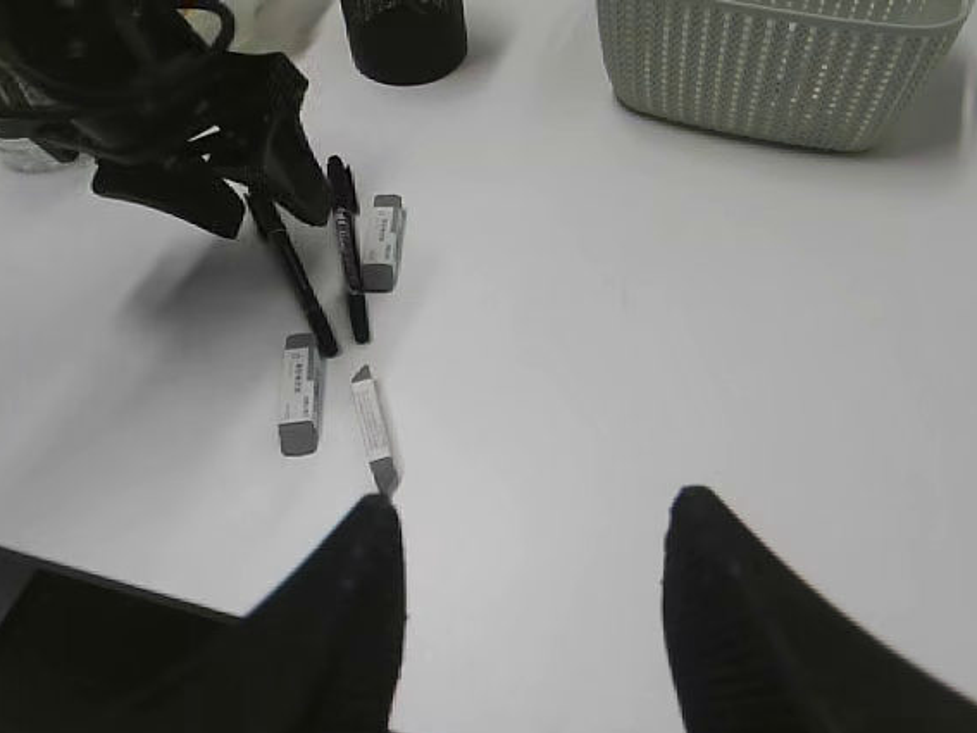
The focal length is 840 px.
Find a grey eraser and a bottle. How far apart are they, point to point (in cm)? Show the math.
Grey eraser: pixel (304, 366), depth ≈ 39.2 cm
Bottle: pixel (407, 42), depth ≈ 51.0 cm
Gap across the image ≈ 19.8 cm
Depth gap = 51.0 - 39.2 = 11.8 cm
Total distance = √(gap across the image² + depth gap²) = √(19.8² + 11.8²) = 23.0 cm
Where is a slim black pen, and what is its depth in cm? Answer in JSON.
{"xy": [345, 202], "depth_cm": 45.8}
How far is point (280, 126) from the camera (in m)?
0.358
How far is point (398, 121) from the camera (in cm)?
50.9
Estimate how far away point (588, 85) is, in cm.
52.7
